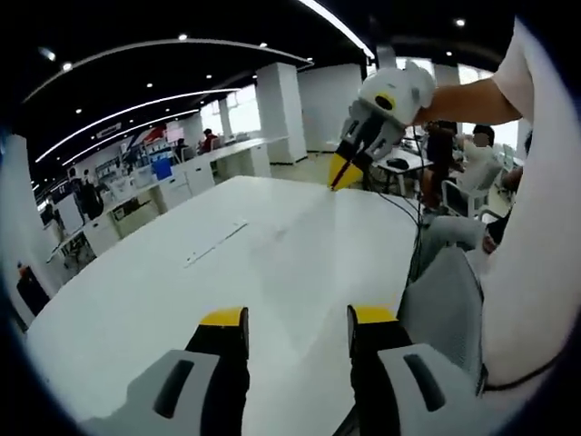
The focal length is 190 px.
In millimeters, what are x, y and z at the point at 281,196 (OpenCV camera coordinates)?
(-67, -101, 909)

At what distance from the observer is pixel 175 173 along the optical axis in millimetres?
2105

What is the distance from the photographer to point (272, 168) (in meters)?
4.295

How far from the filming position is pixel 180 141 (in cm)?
414.3

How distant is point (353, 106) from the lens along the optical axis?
22.1 cm

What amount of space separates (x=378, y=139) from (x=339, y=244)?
37.7 cm

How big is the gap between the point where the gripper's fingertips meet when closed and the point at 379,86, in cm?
21.7

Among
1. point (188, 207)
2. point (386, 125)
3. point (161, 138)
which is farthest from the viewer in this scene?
point (161, 138)

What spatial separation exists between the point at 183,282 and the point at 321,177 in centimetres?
314.6

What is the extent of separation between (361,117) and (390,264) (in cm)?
37.6

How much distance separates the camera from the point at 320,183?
3.144 metres

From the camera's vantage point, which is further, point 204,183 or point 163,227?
point 204,183

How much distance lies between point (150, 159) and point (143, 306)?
6.477 metres

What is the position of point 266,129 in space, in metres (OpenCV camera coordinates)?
(-0.717, -2.149, 4.302)

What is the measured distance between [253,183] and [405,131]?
1010 mm

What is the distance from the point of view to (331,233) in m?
0.601

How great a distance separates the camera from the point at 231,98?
16.603 feet

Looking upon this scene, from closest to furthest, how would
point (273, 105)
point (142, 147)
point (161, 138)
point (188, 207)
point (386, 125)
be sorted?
point (386, 125) → point (188, 207) → point (273, 105) → point (142, 147) → point (161, 138)

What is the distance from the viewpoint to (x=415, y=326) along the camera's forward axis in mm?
258

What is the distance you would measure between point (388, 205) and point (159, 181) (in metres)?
2.487

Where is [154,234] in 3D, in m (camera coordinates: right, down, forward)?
(-0.676, 0.081, 0.739)

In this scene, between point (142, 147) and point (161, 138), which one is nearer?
point (142, 147)

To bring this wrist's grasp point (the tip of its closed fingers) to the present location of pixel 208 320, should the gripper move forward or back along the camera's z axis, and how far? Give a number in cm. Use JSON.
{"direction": "back", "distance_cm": 4.1}

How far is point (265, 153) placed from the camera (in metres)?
3.289

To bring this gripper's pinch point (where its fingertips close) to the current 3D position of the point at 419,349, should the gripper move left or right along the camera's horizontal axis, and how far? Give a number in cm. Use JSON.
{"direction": "right", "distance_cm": 5.2}

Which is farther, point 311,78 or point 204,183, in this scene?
point 311,78

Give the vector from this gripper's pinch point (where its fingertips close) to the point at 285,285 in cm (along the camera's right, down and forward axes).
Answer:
(-2.2, 11.1, 31.6)
